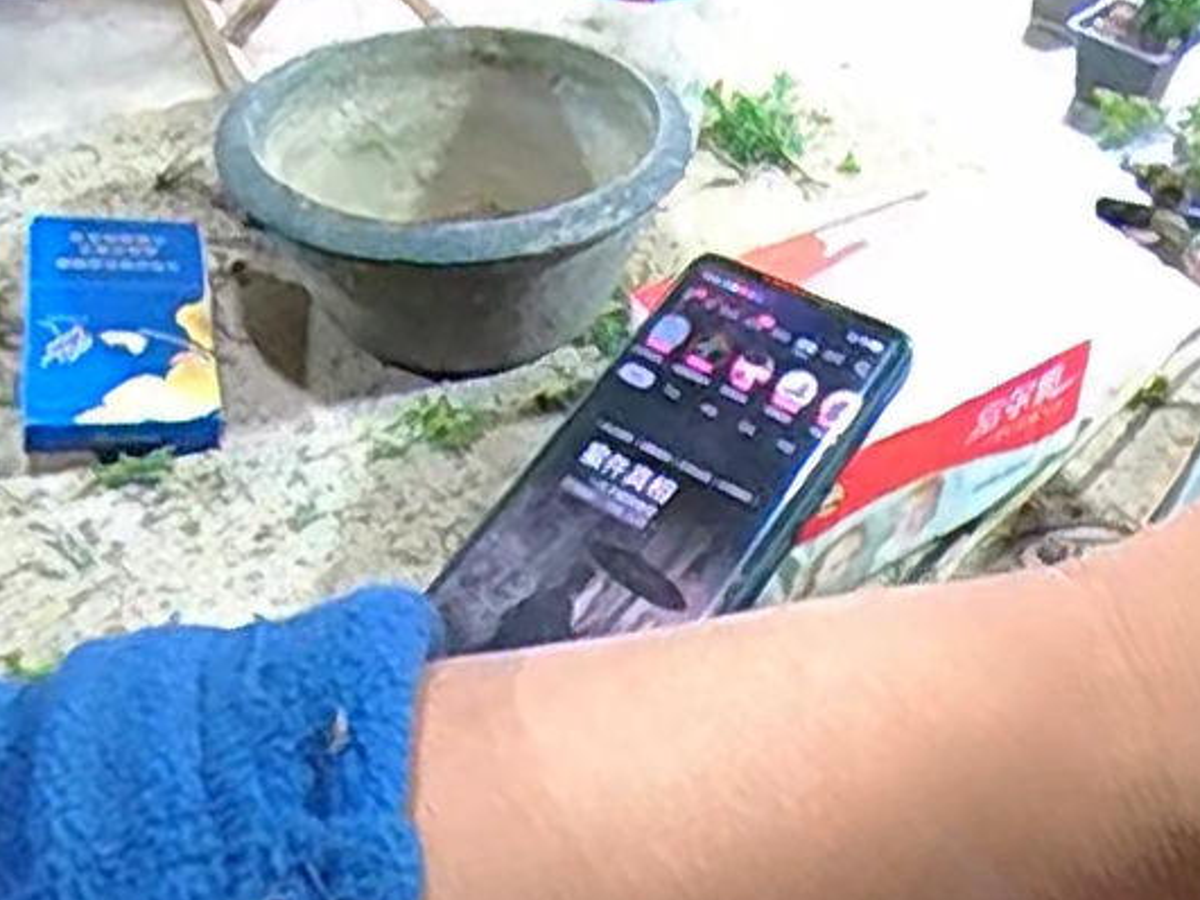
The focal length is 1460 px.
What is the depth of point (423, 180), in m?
0.48
